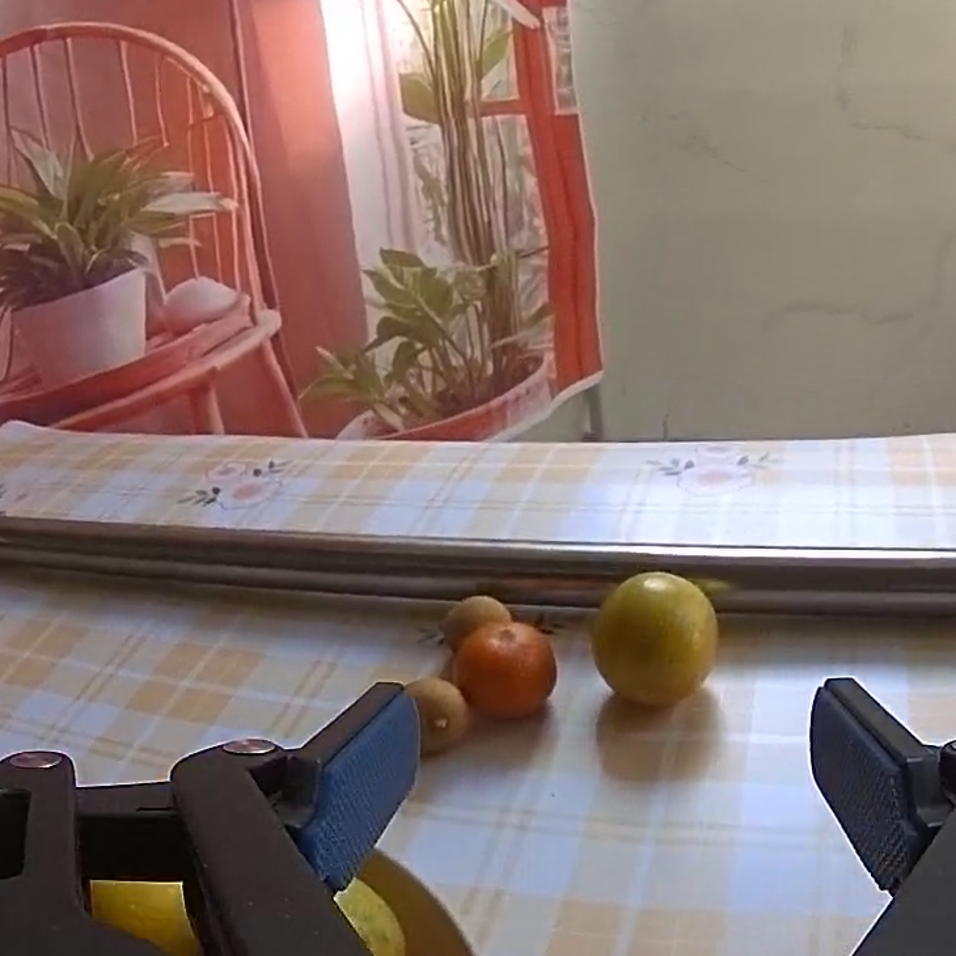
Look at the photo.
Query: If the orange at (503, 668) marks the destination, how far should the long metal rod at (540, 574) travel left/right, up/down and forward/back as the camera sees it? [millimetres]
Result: 9 to the left; 28 down; 58 back
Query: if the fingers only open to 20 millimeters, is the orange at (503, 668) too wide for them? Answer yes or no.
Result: Yes.
